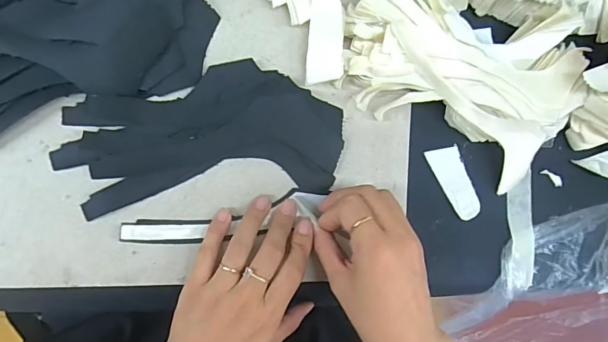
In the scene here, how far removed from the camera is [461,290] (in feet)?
1.213

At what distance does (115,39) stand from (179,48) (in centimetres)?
4.4

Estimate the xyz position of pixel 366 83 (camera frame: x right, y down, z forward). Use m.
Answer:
(0.050, -0.071, 0.336)

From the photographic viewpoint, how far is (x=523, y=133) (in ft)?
1.099

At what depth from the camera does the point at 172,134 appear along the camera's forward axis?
0.316m

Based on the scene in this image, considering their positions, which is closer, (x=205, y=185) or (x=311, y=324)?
(x=205, y=185)

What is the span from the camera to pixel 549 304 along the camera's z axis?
504 millimetres

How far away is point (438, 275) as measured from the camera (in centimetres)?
36.3

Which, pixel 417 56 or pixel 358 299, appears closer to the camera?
pixel 358 299

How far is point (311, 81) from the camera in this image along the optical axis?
32.7 centimetres

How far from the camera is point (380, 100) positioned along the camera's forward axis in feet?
1.146

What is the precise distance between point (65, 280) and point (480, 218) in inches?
13.37

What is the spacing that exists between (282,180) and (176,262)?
10.4 centimetres

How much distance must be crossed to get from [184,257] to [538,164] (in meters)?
0.315

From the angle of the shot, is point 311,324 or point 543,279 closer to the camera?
point 543,279

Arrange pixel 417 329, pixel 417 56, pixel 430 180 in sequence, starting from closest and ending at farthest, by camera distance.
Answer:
1. pixel 417 329
2. pixel 417 56
3. pixel 430 180

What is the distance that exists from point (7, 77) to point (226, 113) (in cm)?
15.4

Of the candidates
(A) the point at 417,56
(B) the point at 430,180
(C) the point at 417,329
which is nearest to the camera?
(C) the point at 417,329

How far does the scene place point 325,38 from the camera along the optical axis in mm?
323

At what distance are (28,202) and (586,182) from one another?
1.550 ft

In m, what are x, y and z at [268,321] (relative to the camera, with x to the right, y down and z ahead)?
(-0.025, 0.106, 0.294)

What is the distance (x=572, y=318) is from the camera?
481mm

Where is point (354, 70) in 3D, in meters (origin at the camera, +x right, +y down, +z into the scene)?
(0.040, -0.080, 0.327)
